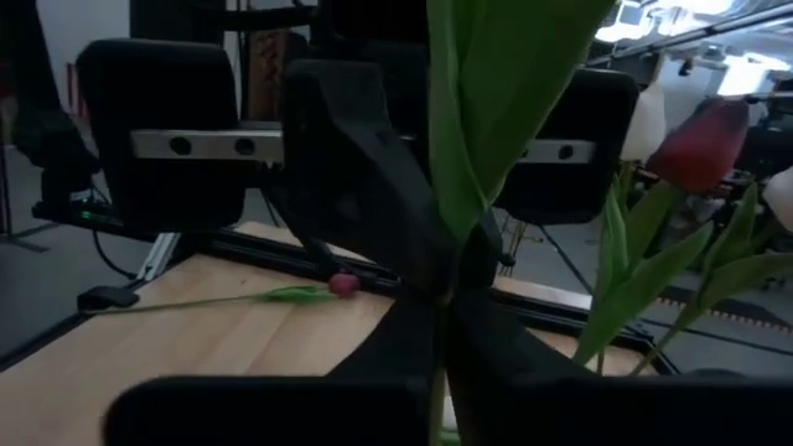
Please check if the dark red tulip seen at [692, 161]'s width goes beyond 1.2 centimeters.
Yes.

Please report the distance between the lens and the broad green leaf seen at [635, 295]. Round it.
About 20 centimeters.

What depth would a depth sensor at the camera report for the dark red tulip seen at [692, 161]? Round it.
About 19 centimeters.

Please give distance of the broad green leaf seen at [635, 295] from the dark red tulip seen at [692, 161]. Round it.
About 7 centimeters.

